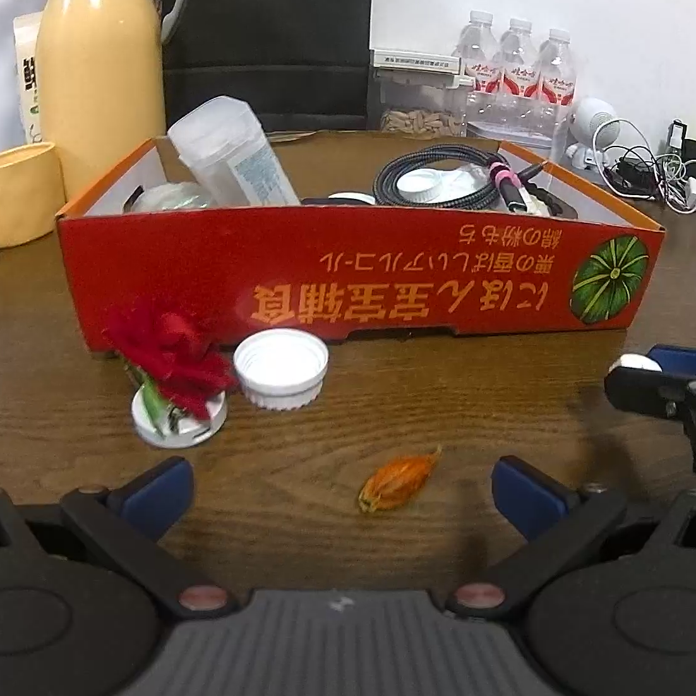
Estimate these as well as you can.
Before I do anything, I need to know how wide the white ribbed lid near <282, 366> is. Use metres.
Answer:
Roughly 0.040 metres
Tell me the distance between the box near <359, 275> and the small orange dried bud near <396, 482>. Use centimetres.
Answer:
Roughly 9.6 centimetres
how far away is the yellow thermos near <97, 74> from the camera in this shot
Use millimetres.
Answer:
Roughly 348 millimetres
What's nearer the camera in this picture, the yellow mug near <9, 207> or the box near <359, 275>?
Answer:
The box
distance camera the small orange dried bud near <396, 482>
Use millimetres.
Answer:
Roughly 161 millimetres
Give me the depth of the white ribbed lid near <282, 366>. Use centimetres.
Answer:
Roughly 20.1 centimetres
